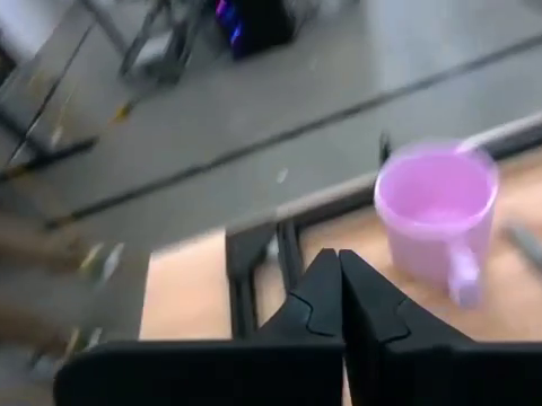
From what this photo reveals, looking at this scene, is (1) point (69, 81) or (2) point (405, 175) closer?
(2) point (405, 175)

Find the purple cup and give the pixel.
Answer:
(436, 220)

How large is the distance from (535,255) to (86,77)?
395.4 centimetres

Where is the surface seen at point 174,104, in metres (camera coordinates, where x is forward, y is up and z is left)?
(2.666, 0.697, 0.672)

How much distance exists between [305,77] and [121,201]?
131.5 cm

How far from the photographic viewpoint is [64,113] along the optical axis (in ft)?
10.374

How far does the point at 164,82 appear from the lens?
295.2cm

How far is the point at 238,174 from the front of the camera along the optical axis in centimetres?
190.7

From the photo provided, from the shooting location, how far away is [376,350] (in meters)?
0.064

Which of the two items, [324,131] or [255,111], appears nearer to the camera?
[324,131]

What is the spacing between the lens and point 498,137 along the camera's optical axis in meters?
0.378

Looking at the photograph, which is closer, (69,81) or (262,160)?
(262,160)

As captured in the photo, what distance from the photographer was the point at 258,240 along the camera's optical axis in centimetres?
40.2

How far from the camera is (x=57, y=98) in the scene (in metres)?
3.426

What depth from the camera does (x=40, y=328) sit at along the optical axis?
1.431 meters

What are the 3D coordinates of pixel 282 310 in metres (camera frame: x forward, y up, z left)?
(0.069, -0.020, -0.002)

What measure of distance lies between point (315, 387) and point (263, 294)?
343 millimetres

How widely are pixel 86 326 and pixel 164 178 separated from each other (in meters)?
0.851
